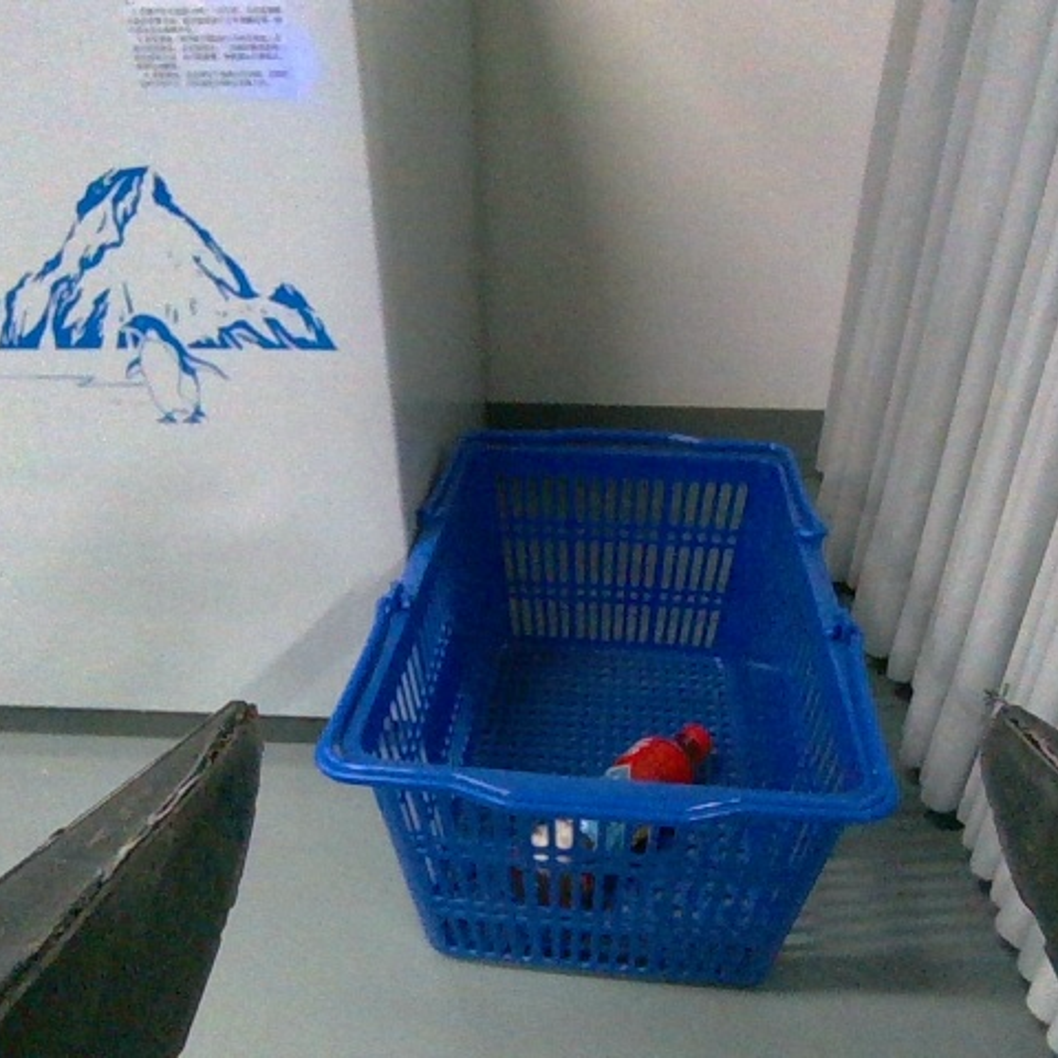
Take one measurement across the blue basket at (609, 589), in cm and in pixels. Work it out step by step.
Real size ≈ 33.8 cm
Edge pixels: (350, 680), (875, 726)
Size in pixels = sqrt((875 - 350)^2 + (726 - 680)^2) = 527 px
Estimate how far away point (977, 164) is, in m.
0.689
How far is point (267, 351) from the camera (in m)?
0.621
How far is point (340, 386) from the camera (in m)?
0.635
